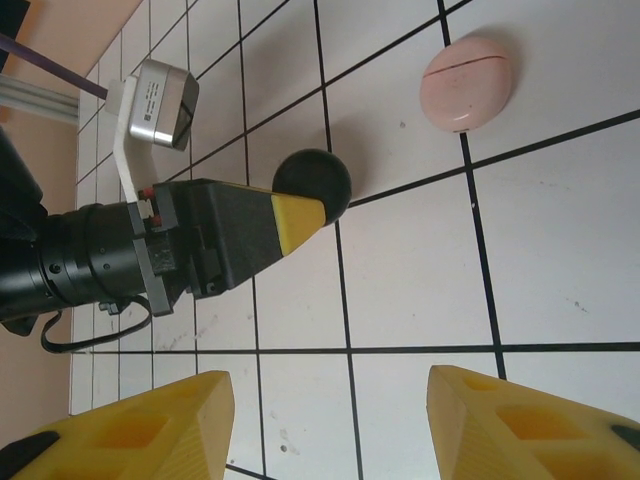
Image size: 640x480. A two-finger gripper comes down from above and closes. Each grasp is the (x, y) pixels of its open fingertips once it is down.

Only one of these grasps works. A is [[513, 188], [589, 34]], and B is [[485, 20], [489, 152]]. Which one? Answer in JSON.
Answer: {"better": "B", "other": "misses"}

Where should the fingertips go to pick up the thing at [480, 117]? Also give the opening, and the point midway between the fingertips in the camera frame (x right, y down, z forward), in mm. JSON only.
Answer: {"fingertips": [[423, 139], [522, 33]], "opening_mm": 72, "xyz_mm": [84, -86, 221]}

